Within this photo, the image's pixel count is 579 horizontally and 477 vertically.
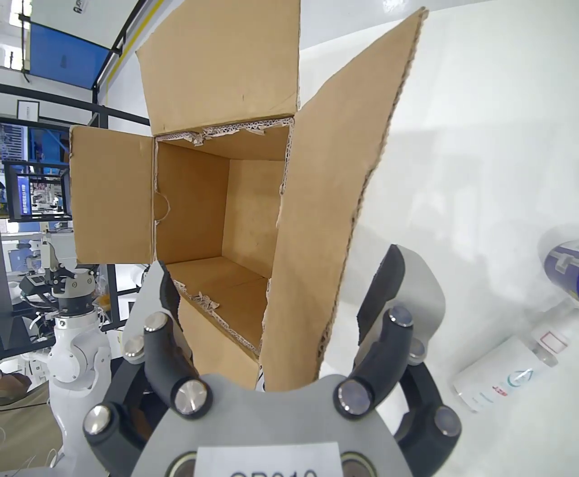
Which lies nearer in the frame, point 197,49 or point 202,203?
point 197,49

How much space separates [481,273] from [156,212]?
479 millimetres

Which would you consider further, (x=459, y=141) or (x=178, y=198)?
(x=178, y=198)

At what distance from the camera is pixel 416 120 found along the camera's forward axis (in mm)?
243

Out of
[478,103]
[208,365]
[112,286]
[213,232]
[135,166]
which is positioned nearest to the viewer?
[478,103]

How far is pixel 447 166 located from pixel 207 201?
1.338ft

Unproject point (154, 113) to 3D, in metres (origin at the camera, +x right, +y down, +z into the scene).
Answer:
(-0.198, -0.201, 0.326)

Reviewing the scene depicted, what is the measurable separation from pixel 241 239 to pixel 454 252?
0.36m

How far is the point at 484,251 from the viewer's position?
0.21 m

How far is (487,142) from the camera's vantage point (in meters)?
0.20

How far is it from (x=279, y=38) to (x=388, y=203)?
0.21 metres

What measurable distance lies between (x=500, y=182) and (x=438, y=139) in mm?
77

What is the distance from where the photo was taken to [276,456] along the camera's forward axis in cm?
5.0

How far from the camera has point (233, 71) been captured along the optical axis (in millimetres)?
200

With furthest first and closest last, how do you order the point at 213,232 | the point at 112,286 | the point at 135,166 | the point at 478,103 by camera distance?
the point at 112,286, the point at 213,232, the point at 135,166, the point at 478,103

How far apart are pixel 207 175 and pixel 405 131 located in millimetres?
355

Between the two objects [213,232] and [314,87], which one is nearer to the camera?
[314,87]

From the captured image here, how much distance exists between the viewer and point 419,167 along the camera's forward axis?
9.72 inches

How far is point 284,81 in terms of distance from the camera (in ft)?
0.55

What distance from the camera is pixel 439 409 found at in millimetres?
66

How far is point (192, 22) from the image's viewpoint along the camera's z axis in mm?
216

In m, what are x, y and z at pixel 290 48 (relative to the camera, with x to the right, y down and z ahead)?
(0.007, -0.149, 0.156)

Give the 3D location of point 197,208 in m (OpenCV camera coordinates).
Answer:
(-0.171, -0.067, 0.444)
